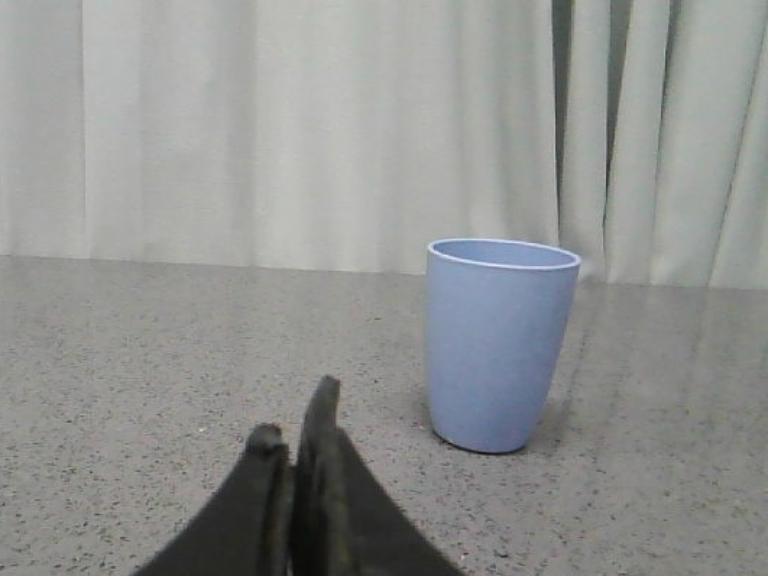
I'd like the real length of the blue cup, please.
I make the blue cup about 0.122 m.

width check, the blue cup vs 0.2 m: is it wider
Reply YES or NO.
NO

Estimate how far from the lens the blue cup is.
Somewhere near 0.355 m.

